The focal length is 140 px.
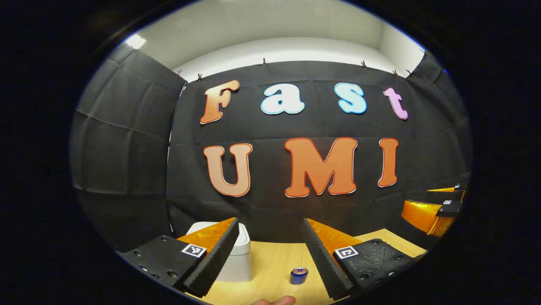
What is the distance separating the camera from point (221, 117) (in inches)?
33.03

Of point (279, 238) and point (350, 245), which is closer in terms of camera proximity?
point (350, 245)

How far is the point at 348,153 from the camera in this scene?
61.5 centimetres

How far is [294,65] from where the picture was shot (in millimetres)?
774

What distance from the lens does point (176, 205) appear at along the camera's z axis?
74.9 cm

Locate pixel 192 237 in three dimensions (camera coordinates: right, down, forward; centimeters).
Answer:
(-7.1, 8.6, 8.4)

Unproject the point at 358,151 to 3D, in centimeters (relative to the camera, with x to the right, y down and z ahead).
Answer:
(46.1, -1.8, 60.6)

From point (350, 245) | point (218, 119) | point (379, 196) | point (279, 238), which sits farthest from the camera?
point (218, 119)

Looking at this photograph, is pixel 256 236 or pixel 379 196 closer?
pixel 379 196

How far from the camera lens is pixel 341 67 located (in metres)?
0.689

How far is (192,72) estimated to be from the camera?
1.059 metres

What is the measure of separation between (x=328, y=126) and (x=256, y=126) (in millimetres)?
403

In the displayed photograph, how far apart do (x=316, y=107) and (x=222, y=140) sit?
1.980 feet

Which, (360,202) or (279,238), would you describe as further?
(279,238)

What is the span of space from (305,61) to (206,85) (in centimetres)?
83.5

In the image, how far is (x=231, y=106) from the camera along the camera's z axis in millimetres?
835

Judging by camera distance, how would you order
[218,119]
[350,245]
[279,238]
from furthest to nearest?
[218,119] > [279,238] > [350,245]

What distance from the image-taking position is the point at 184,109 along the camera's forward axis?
0.907m

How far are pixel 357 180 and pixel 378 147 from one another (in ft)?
0.769

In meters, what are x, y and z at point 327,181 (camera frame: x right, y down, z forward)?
(0.291, 0.157, 0.635)

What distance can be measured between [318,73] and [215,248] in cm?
101.9

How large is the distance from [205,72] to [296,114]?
1.104 meters

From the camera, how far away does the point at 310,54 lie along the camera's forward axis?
2.607ft
